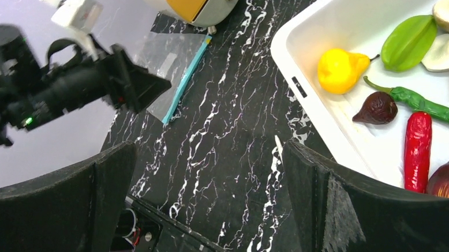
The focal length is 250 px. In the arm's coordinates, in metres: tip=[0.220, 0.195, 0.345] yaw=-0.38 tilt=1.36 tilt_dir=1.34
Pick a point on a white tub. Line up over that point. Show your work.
White tub: pixel (352, 19)
Where the gripper would land: (328, 199)
Gap right in the image ≈ 0.102 m
Gap up in the image ≈ 0.252 m
Image right, in the arm's axes = (cos(yaw), sin(yaw)) = (cos(-0.38), sin(-0.38)) = (0.929, -0.371)
Image up, in the arm's axes = (-sin(yaw), cos(yaw)) = (0.371, 0.929)
Move = gap right · image right + gap up · image up = 0.102 · (0.929, -0.371) + 0.252 · (0.371, 0.929) = (0.188, 0.196) m
Target = tip + move = (0.220, 0.195) + (0.188, 0.196) = (0.408, 0.391) m
Length of the move = √(0.188² + 0.196²) = 0.272 m
Already lined up (within 0.02 m)? 0.272 ≥ 0.02, so no
